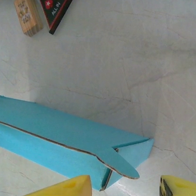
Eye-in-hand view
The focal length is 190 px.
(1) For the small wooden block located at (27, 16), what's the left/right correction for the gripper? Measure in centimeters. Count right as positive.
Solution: -15.1
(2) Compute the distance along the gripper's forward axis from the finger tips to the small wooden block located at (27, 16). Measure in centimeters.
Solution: 25.8
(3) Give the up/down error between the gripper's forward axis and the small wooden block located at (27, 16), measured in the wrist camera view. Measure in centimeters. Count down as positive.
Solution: -8.3
